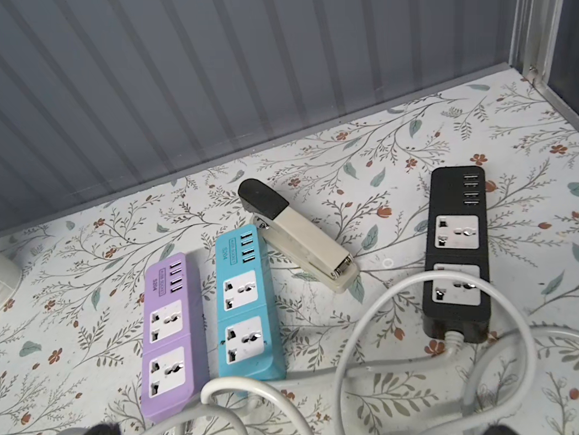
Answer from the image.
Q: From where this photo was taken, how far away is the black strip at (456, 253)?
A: 0.304 meters
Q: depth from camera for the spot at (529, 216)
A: 0.336 meters
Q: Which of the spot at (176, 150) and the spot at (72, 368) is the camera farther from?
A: The spot at (176, 150)
